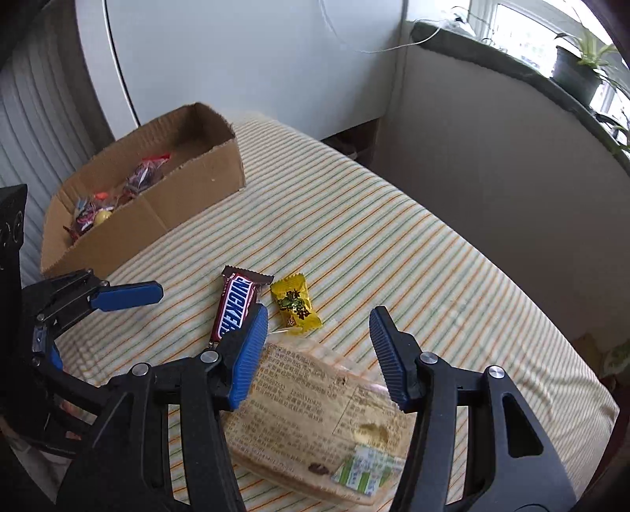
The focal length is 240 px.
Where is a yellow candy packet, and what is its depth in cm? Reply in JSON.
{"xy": [289, 292], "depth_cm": 17.9}
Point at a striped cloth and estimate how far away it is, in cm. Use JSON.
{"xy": [311, 212], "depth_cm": 22.9}
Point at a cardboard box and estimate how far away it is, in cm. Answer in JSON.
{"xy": [202, 173], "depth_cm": 19.7}
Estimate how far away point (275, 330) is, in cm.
16.8
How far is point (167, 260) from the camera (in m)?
0.20
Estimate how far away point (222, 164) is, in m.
0.21
